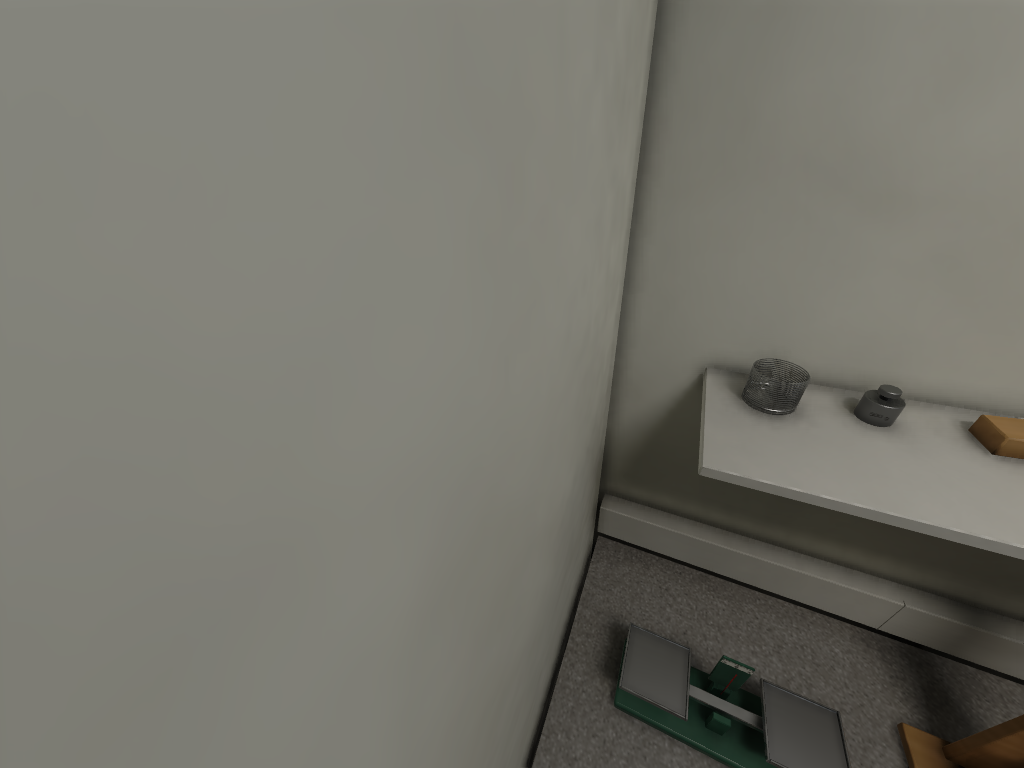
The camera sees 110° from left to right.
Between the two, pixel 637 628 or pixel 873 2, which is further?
pixel 637 628

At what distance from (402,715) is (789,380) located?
2.325 ft

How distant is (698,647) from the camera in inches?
32.37

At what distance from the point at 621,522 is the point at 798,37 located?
3.006 feet

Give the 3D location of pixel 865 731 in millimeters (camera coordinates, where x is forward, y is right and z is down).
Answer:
(696, 682, 670)

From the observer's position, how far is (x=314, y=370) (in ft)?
0.36

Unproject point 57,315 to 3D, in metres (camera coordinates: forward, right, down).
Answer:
(0.061, -0.077, -0.012)

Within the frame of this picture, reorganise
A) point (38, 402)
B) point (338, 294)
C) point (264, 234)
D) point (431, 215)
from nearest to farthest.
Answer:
point (38, 402) → point (264, 234) → point (338, 294) → point (431, 215)

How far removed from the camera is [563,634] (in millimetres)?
871

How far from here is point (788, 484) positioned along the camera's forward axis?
0.45m

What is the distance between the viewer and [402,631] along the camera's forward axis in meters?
0.18

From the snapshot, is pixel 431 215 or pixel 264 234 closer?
pixel 264 234

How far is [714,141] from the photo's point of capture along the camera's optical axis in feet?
1.62

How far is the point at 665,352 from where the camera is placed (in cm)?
68.7

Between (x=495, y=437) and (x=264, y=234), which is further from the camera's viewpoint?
(x=495, y=437)

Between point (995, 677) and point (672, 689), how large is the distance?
706 millimetres

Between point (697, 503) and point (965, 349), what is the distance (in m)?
0.52

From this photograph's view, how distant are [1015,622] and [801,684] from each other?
39.1 cm

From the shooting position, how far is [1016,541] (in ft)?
1.22

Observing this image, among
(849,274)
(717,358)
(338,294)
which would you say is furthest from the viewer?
(717,358)

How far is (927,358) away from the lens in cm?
52.5

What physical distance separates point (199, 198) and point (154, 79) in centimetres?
1.9

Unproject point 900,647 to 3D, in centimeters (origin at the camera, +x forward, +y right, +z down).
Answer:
(80.0, 86.2, 58.5)
